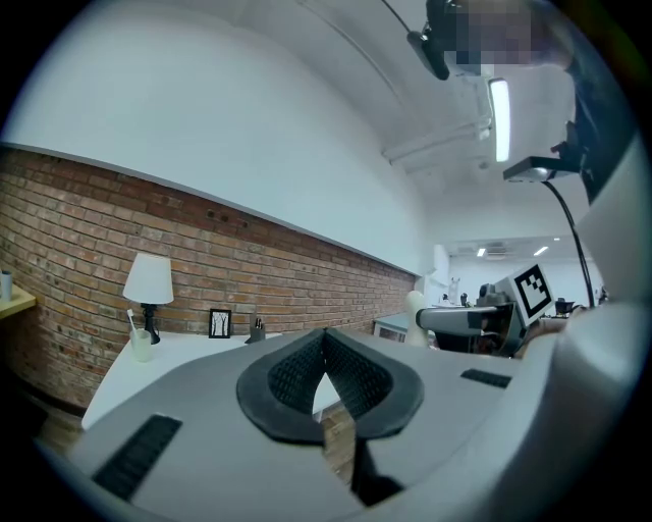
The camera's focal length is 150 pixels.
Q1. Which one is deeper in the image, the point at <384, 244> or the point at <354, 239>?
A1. the point at <384, 244>

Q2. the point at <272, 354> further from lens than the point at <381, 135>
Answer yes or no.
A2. no

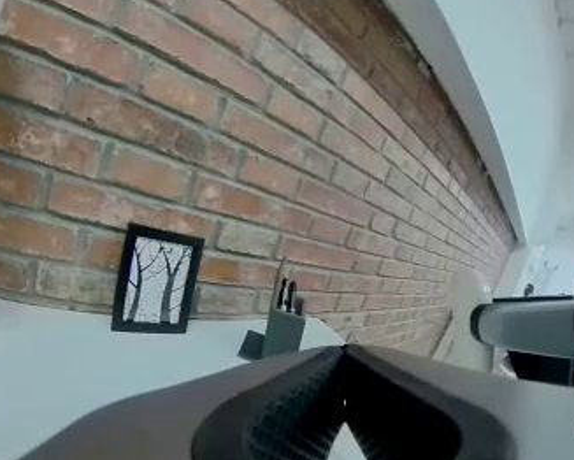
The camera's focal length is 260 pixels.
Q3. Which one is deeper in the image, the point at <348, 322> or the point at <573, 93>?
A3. the point at <573, 93>

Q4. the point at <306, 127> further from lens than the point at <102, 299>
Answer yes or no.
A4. yes

